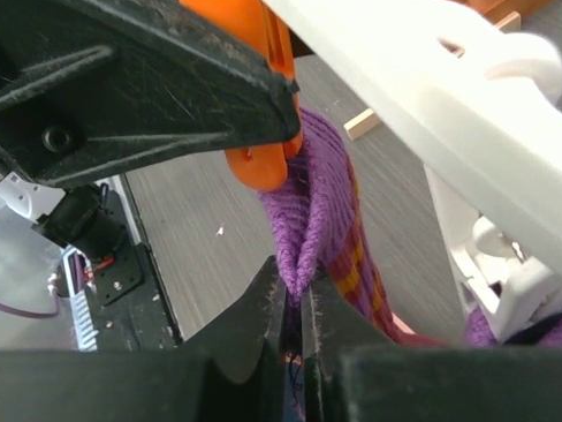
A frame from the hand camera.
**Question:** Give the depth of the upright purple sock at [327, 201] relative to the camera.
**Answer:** ~12.4 centimetres

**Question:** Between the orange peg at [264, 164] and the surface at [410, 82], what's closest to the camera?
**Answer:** the surface at [410, 82]

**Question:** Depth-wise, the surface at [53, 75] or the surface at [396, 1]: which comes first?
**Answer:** the surface at [396, 1]

